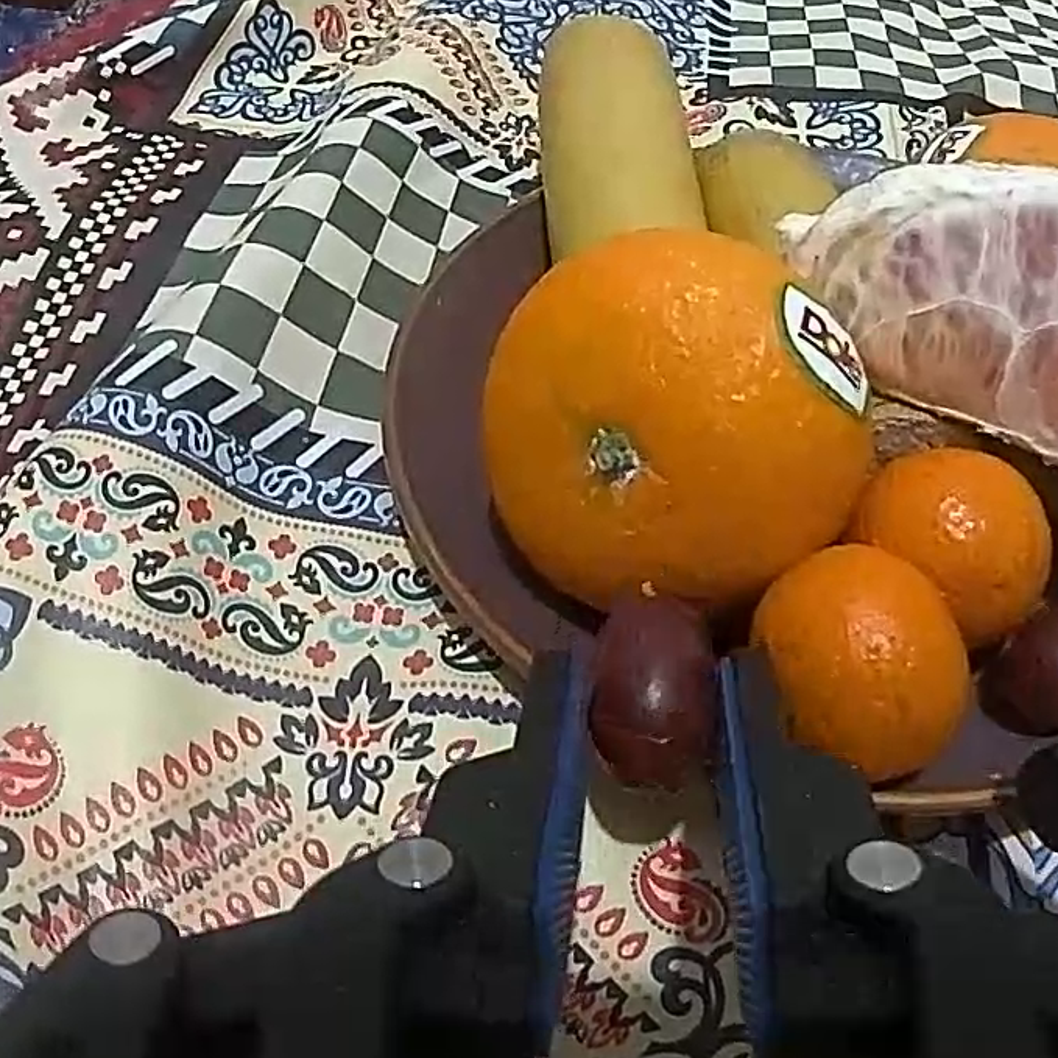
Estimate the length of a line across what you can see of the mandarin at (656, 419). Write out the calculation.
True size ≈ 5.6 cm
Edges: (482, 419), (865, 419)
Size in pixels = 865 - 482 = 383 px
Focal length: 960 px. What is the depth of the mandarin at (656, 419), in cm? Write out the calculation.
Depth = focal length * true size / size in pixels = 960 * 5.6 / 383 = 14.0 cm
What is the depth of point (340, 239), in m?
0.20
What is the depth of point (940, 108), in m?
0.29
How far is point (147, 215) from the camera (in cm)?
20.9
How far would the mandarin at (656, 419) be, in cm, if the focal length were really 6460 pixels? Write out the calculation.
Depth = focal length * true size / size in pixels = 6460 * 5.6 / 383 = 94.5 cm
